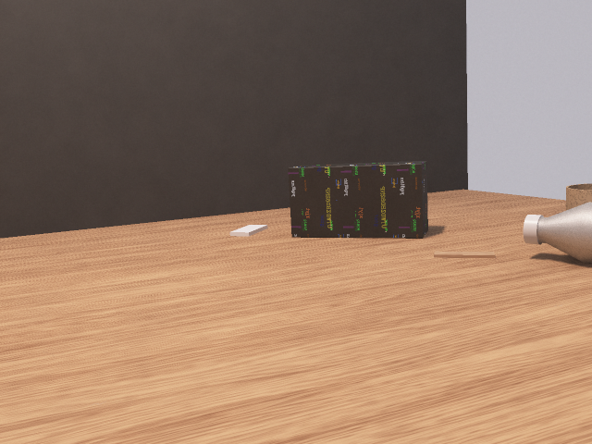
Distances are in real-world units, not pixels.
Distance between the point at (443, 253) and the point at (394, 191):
5.3 inches
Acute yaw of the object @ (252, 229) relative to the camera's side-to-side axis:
69 deg
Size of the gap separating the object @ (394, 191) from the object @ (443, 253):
3.6 inches
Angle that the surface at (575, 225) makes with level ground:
68 deg
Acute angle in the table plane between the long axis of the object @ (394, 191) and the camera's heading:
70 deg
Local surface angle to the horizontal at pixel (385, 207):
90 deg
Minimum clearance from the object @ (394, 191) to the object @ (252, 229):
2.5 inches
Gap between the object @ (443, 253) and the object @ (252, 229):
11.0 inches
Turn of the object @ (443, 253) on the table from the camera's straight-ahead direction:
74 deg
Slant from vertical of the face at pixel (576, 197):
0 deg
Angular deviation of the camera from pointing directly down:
81 deg
